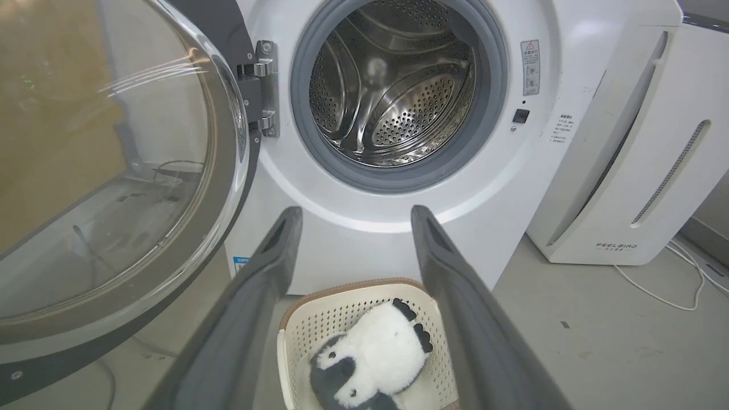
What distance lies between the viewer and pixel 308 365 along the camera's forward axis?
50.8cm

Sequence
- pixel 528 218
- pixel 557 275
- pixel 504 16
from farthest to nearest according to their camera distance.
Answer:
pixel 557 275 → pixel 528 218 → pixel 504 16

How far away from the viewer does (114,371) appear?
1.624 feet

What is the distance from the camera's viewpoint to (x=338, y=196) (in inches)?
20.75

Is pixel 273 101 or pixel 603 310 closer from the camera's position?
pixel 273 101

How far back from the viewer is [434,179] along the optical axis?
0.514 m

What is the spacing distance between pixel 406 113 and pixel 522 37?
430mm

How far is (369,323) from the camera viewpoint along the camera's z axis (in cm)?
50.9

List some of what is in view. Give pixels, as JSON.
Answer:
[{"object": "door", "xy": [108, 171]}]

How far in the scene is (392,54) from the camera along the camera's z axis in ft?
2.419

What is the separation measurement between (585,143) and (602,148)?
59 mm

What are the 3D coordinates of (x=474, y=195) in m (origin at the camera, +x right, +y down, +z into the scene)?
(0.217, -0.005, 0.532)

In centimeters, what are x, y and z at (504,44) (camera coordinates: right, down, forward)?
(21.1, -22.7, 39.9)

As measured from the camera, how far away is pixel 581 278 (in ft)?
2.753

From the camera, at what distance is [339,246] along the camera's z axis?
1.860 ft

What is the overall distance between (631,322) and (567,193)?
0.384m

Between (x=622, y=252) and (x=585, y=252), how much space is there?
12.9 cm
